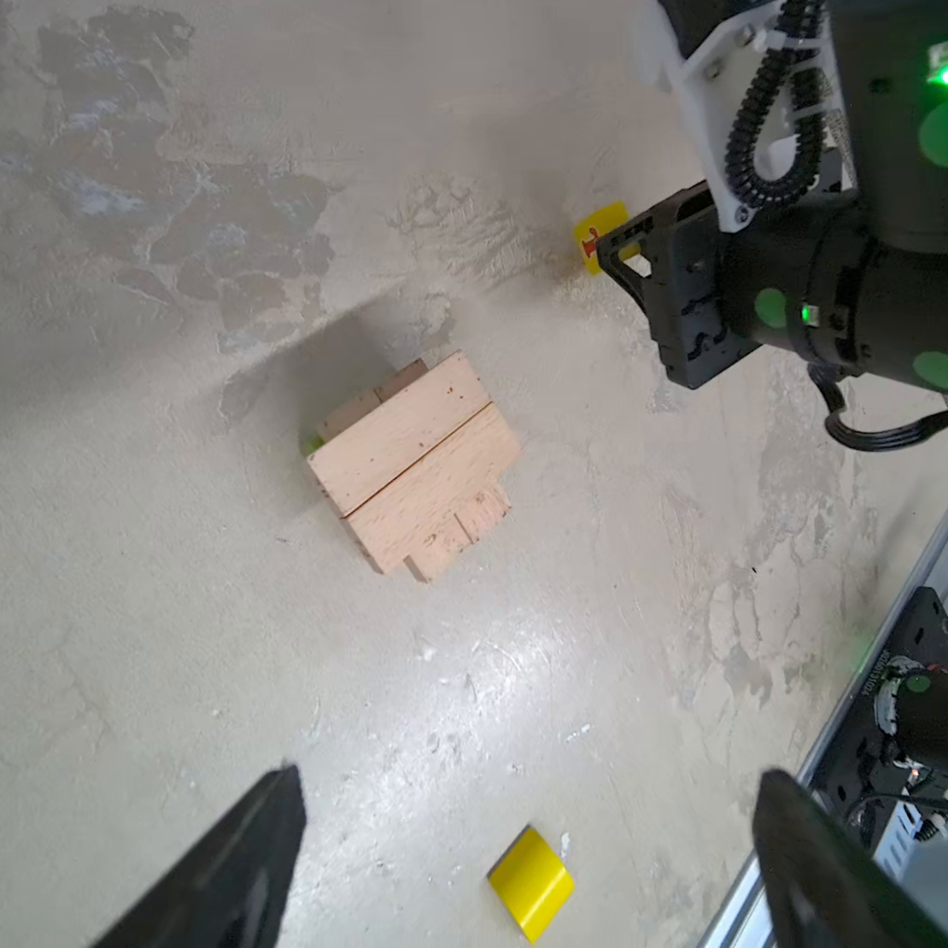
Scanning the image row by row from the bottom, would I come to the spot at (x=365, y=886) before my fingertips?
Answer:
yes
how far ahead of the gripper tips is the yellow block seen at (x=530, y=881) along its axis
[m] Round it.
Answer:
0.09 m
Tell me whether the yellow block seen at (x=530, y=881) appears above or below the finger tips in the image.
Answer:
below
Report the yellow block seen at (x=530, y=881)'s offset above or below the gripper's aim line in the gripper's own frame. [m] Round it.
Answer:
0.22 m down
